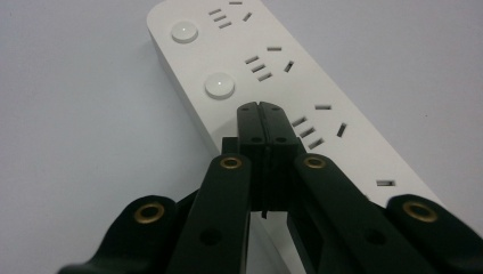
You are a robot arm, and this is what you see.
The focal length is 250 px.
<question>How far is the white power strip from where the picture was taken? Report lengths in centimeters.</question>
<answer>13.2 cm</answer>
